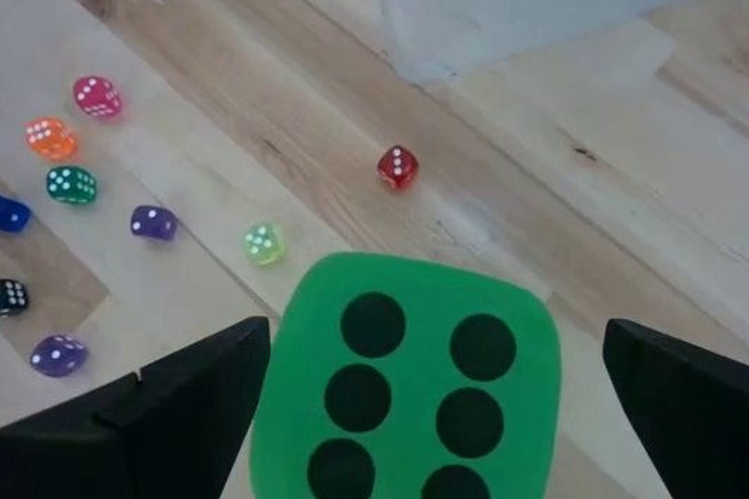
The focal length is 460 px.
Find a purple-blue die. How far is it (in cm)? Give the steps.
Pixel: (60, 353)
Opposite edges: (42, 340), (72, 370)
Size in pixels = sqrt((72 - 42)^2 + (370 - 340)^2) = 42 px
True size: about 1.7 cm
Distance = focal length * true size / size in pixels = 460 * 1.7 / 42 = 18.6 cm
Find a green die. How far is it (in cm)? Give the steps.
Pixel: (70, 179)
Opposite edges: (71, 166), (71, 203)
Size in pixels = 203 - 166 = 37 px
True size: about 1.6 cm
Distance = focal length * true size / size in pixels = 460 * 1.6 / 37 = 19.9 cm
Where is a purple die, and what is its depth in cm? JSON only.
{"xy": [155, 221], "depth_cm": 19.7}
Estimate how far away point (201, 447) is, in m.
0.078
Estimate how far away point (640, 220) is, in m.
0.202
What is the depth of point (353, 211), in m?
0.208
